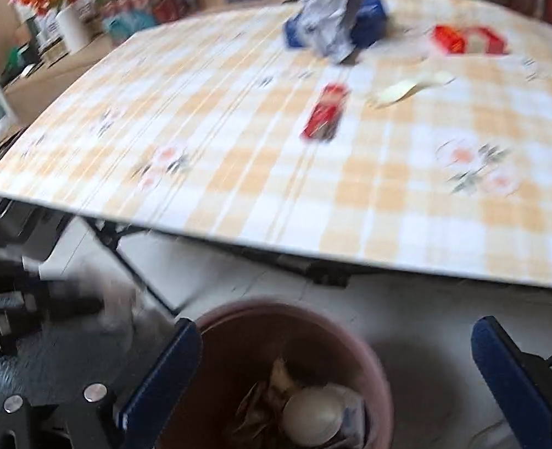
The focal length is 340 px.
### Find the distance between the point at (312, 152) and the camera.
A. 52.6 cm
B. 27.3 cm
B

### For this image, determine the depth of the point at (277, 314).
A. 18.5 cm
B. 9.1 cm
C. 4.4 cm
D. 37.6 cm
D

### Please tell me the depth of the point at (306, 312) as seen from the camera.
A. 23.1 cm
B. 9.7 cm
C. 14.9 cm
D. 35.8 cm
D

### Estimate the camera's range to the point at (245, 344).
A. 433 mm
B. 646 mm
A

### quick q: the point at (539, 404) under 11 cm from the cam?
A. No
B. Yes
B

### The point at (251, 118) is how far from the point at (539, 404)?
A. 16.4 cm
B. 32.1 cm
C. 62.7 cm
B

